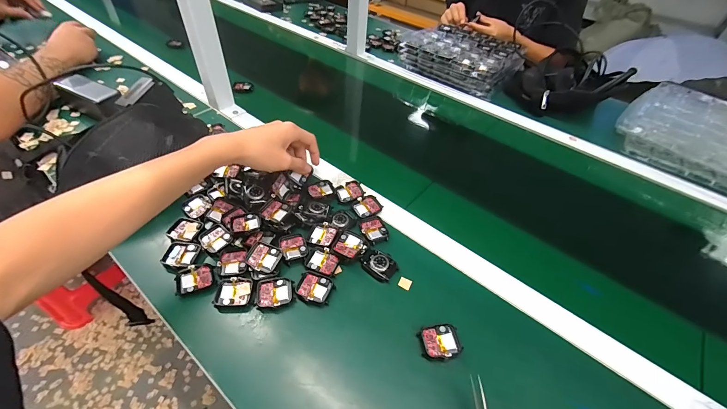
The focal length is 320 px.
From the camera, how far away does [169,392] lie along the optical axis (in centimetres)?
95.5

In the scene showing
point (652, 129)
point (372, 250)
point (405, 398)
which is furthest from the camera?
point (652, 129)

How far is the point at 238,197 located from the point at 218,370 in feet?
0.784

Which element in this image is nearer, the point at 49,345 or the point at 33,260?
the point at 33,260

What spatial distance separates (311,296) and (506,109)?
25.82 inches

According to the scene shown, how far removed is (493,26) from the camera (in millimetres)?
1005

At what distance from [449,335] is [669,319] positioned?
309mm

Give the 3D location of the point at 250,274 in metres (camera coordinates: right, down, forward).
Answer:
(-0.147, 0.091, 0.413)

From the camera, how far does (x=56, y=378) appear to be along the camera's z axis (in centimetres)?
95.8

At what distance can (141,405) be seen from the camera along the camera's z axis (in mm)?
928

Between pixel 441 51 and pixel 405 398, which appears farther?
pixel 441 51

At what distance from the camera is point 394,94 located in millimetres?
955

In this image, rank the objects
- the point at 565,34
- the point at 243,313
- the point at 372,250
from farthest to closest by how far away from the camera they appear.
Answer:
the point at 565,34 > the point at 372,250 > the point at 243,313

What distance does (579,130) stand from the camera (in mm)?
802

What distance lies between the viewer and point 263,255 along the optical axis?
0.423 m

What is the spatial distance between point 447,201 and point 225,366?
1.369 feet

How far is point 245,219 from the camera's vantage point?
0.465m

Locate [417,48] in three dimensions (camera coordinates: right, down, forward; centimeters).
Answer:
(14.4, -41.5, 84.5)

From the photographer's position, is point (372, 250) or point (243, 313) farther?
point (372, 250)

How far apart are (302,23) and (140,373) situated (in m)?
1.243

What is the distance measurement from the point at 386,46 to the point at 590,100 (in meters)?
0.572

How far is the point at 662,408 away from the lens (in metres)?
0.340

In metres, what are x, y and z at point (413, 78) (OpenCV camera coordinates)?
(0.141, -0.354, 0.896)
